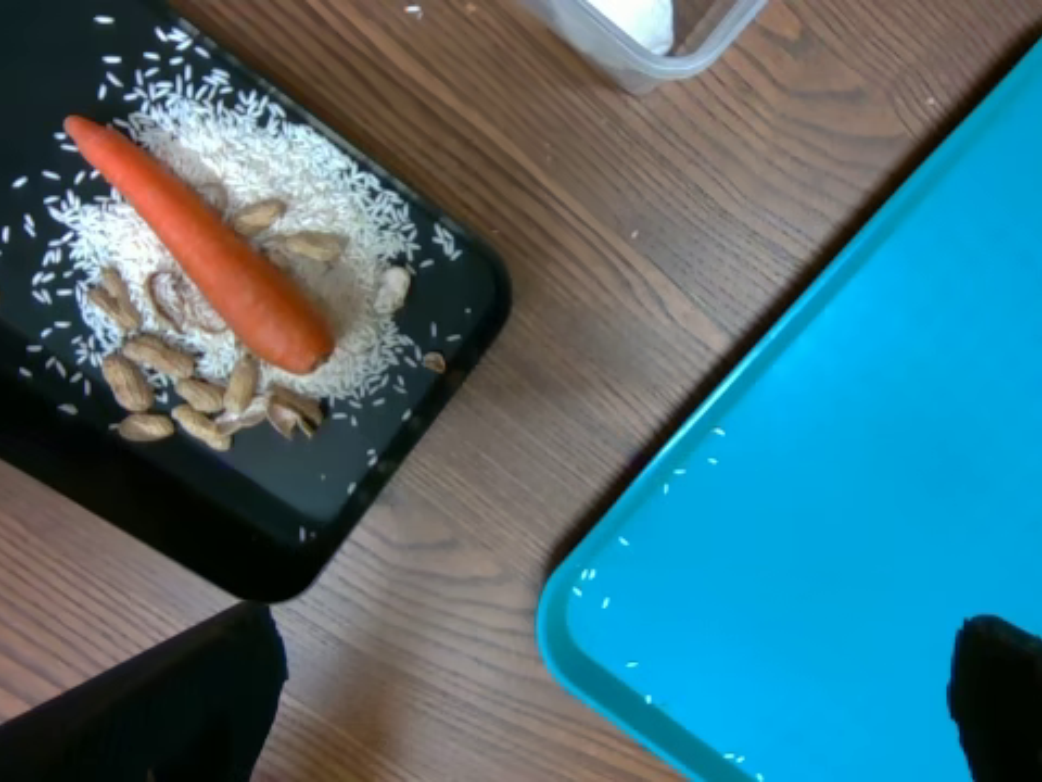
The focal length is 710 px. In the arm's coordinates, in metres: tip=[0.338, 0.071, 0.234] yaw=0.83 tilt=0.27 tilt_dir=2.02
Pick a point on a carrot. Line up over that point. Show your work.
Carrot: pixel (265, 311)
Going straight down, the gripper lands at: (565, 363)
Error right in the image ≈ -0.119 m
Error up in the image ≈ 0.027 m
Image right, in the arm's axes = (cos(yaw), sin(yaw)) = (cos(0.83), sin(0.83)) = (0.675, 0.738)
Image up, in the arm's axes = (-sin(yaw), cos(yaw)) = (-0.738, 0.675)
Move = error right × image right + error up × image up = -0.119 × (0.675, 0.738) + 0.027 × (-0.738, 0.675) = (-0.100, -0.070) m
Target = tip + move = (0.338, 0.071) + (-0.100, -0.070) = (0.238, 0.001) m
Distance to move = √((-0.100)² + (-0.070)²) = 0.122 m
Lined up before moving (within 0.02 m)? 0.122 ≥ 0.02, so no
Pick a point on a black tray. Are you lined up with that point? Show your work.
Black tray: pixel (248, 511)
Going straight down, the gripper lands at: (565, 363)
Error right in the image ≈ -0.149 m
Error up in the image ≈ -0.068 m
Image right, in the arm's axes = (cos(yaw), sin(yaw)) = (cos(0.83), sin(0.83)) = (0.675, 0.738)
Image up, in the arm's axes = (-sin(yaw), cos(yaw)) = (-0.738, 0.675)
Move = error right × image right + error up × image up = -0.149 × (0.675, 0.738) + (-0.068) × (-0.738, 0.675) = (-0.050, -0.156) m
Target = tip + move = (0.338, 0.071) + (-0.050, -0.156) = (0.288, -0.085) m
Distance to move = √((-0.050)² + (-0.156)²) = 0.164 m
Lined up (within 0.02 m)? 0.164 ≥ 0.02, so no
